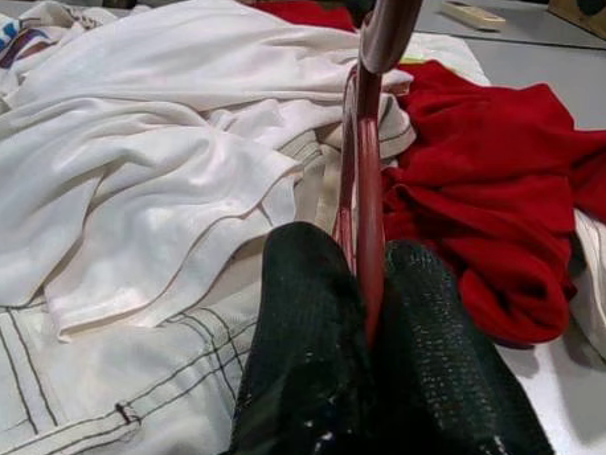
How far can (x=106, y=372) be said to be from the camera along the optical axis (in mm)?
190

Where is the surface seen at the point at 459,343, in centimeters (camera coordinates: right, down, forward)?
(1.9, 1.4, 6.3)

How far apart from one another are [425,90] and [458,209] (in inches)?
6.48

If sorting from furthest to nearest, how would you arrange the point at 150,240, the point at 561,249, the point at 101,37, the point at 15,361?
the point at 101,37, the point at 561,249, the point at 150,240, the point at 15,361

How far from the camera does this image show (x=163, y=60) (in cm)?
29.4

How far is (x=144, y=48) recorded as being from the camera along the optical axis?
0.984ft

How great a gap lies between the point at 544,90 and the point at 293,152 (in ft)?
0.557

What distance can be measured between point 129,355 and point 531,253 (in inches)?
7.80

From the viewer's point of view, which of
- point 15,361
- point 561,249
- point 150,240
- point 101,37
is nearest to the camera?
point 15,361

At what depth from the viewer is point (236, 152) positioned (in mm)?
252

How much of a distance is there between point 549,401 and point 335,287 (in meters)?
0.223

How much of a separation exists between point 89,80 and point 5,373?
15.7 cm

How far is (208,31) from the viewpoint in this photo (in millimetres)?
321

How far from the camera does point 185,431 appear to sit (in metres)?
0.173

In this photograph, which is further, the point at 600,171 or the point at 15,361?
the point at 600,171

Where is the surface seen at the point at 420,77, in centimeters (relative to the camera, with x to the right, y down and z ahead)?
(9.8, -12.5, 44.3)

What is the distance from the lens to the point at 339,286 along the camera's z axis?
0.237ft

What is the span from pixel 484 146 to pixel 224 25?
174 millimetres

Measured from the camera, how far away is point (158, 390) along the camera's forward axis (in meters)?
0.181

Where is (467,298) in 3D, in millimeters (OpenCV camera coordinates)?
(84, 36, 274)

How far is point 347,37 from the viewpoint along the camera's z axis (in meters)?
0.385

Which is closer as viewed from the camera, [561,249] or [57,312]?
[57,312]

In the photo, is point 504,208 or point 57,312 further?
point 504,208
